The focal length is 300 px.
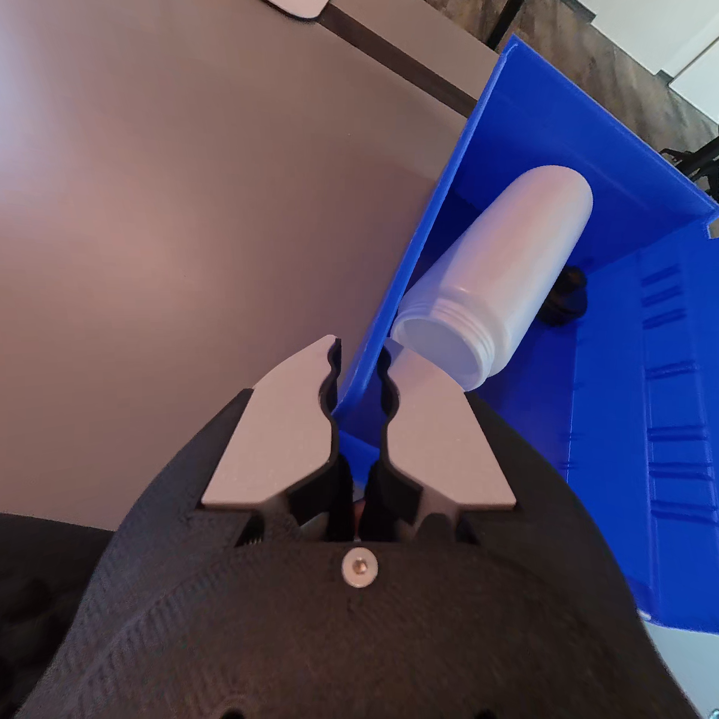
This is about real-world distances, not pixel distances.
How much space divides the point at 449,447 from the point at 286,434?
42 millimetres

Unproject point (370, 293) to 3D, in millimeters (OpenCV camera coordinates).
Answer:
(8, -49, 222)

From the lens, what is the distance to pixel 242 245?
198mm

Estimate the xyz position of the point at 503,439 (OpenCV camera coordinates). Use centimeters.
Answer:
(3.8, 2.1, 7.9)

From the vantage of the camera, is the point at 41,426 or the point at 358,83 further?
the point at 358,83

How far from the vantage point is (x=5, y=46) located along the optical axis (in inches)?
7.26

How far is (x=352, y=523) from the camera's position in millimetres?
163

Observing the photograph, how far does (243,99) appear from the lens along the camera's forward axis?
0.24m

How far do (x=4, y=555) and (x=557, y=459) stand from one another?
30.9 cm

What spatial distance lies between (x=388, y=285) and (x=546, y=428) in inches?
6.62

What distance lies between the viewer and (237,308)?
0.18 metres

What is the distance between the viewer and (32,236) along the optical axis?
0.16 metres

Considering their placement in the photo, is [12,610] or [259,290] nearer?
[12,610]

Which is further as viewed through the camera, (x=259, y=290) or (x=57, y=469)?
(x=259, y=290)

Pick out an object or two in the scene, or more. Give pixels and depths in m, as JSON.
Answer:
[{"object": "white bottle", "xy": [506, 264], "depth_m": 0.171}, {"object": "black lid", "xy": [566, 299], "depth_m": 0.269}, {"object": "blue bin", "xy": [544, 117], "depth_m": 0.226}]

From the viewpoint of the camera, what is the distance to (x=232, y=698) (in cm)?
3.8

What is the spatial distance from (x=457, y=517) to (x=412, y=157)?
0.32 m

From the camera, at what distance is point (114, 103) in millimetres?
199
